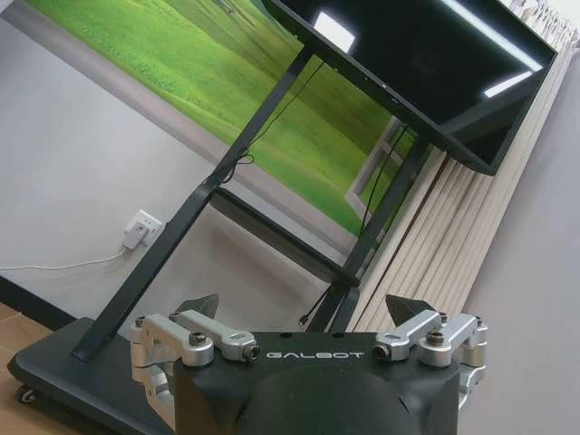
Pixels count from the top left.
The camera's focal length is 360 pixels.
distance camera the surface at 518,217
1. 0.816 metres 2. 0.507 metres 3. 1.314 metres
3

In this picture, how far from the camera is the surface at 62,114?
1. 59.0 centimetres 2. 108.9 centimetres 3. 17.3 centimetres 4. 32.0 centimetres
2

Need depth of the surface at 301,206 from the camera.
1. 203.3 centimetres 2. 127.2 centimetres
2

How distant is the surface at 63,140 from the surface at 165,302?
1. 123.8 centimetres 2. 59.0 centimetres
2

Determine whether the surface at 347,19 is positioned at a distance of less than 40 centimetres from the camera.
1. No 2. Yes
1

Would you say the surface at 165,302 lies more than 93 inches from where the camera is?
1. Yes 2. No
2

